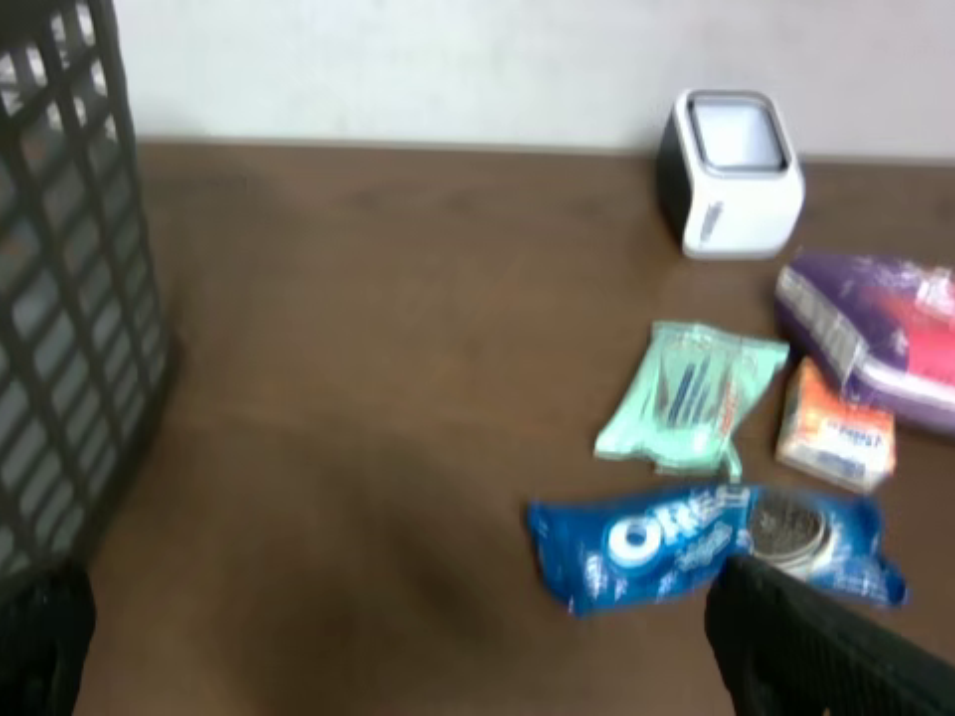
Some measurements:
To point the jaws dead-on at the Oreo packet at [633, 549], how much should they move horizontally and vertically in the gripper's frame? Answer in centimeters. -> right: 12.1cm / down: 15.9cm
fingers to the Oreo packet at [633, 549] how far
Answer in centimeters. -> approximately 27.0cm
